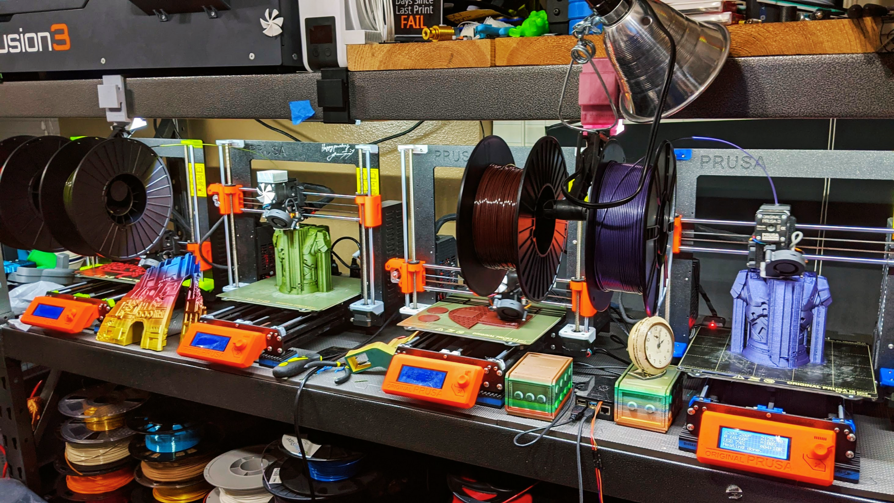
So how long's the orange prusa control box at [767, 446]? Answer in cm.
roughly 16.6 centimetres

Which sits further from the lens, the pei build plate at [803, 378] or the filament spool at [630, 228]?
the pei build plate

Please tell me how long the pei build plate at [803, 378] is. Answer in cm.
roughly 26.0 centimetres

Find the depth of the orange prusa control box at [767, 446]. Answer in cm.
roughly 110.3 centimetres

Give me a length estimate for the filament spool at [630, 228]. Answer in cm.
roughly 19.5 centimetres

The dark red filament spool at [497, 216] — depth? Answer in cm.
roughly 105.0 centimetres

